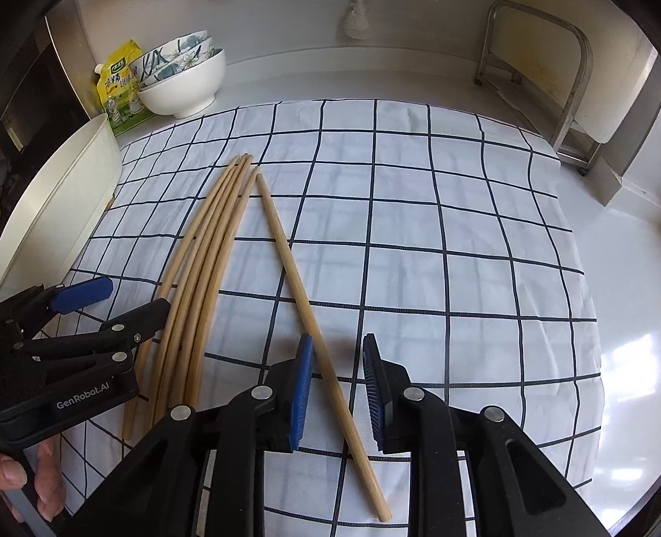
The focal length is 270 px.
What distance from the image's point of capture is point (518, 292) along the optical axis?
13.2cm

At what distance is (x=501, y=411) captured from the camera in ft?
0.20

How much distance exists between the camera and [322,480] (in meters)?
0.10

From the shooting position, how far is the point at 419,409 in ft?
0.22

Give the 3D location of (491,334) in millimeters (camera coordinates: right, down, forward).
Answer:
(88, 35, 123)

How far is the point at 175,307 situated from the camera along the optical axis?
14.4cm

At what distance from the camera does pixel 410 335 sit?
0.425ft

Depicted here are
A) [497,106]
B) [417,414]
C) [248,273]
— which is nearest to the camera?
[417,414]

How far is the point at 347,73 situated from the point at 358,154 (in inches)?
9.05

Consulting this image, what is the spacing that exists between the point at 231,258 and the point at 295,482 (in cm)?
13.6

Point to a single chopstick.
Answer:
(309, 328)

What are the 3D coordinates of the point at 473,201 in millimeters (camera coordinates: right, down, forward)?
(104, -51, 170)

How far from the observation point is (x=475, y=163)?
0.19 metres

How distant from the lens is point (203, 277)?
0.15m

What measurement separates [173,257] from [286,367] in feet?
0.43

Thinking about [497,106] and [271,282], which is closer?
[271,282]

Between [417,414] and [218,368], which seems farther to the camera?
[218,368]

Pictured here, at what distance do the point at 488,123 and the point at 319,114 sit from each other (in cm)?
15.5
